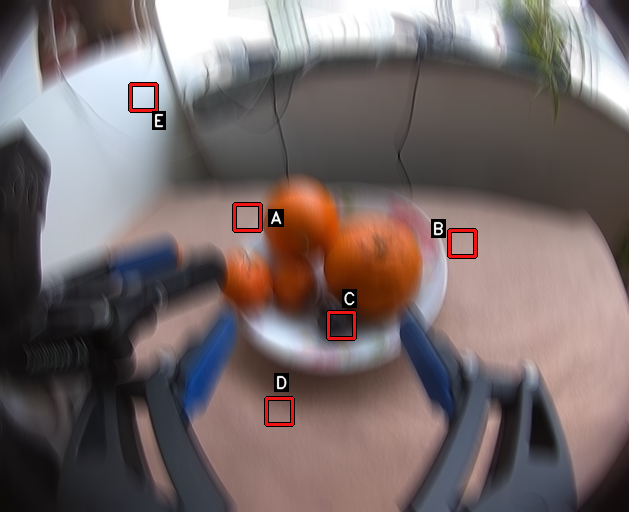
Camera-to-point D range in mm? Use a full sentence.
Point D is at a depth of 139 mm.
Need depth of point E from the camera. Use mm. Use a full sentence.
The distance between the lens and point E is 353 mm.
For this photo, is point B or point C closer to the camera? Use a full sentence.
The nearer to the camera, of point B and point C, is point C.
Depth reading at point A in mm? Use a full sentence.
The camera's distance to point A comes out to 318 mm.
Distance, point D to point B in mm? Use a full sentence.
In the real scene, point D and point B are separated by 226 mm, point to point.
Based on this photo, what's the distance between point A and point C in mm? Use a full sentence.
The distance separating point A and point C is roughly 219 mm.
